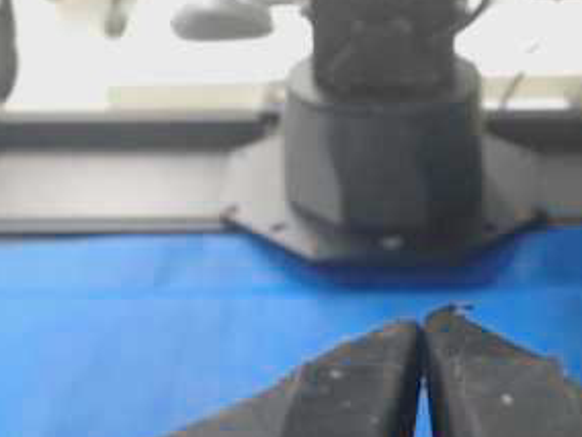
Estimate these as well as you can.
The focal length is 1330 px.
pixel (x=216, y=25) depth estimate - 125cm.
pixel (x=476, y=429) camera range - 11cm.
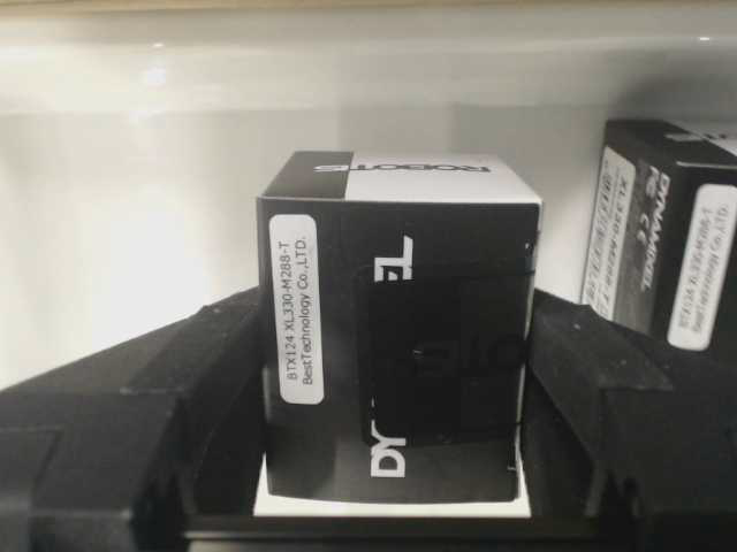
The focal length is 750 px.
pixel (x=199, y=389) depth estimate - 10cm.
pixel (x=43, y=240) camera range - 21cm.
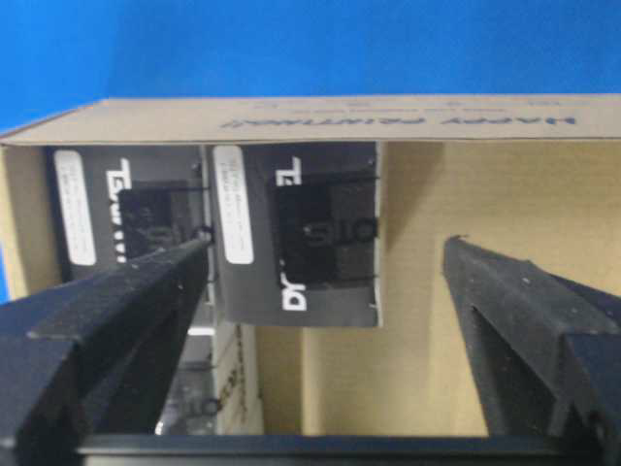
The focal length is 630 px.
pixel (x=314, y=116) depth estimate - 18cm.
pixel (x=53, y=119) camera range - 19cm.
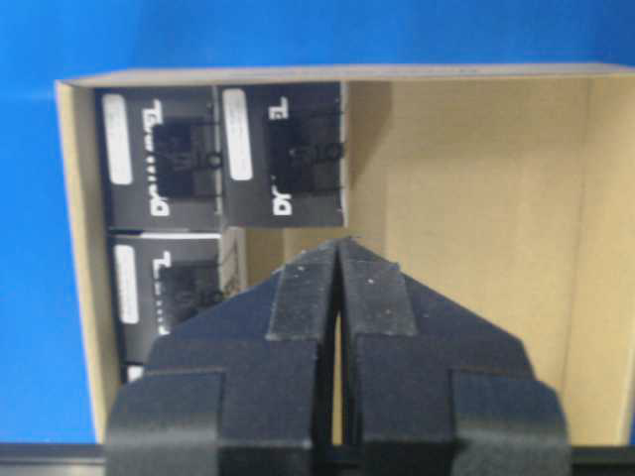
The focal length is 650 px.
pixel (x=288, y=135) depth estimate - 25cm.
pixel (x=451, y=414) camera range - 8cm.
